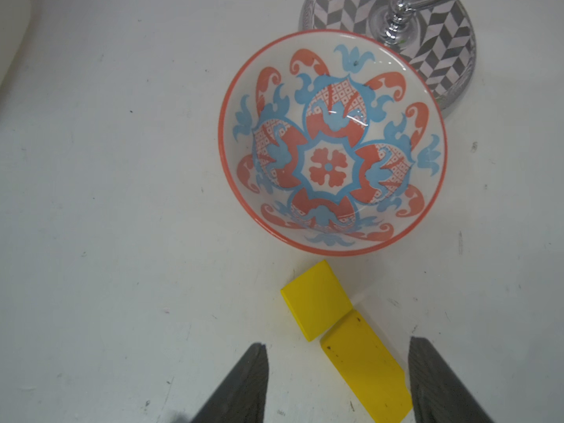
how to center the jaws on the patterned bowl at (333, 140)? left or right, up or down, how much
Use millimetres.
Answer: 5 mm right; 40 mm up
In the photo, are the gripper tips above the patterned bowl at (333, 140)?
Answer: no
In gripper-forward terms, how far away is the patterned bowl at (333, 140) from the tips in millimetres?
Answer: 126 mm
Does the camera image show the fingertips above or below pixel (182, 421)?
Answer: above
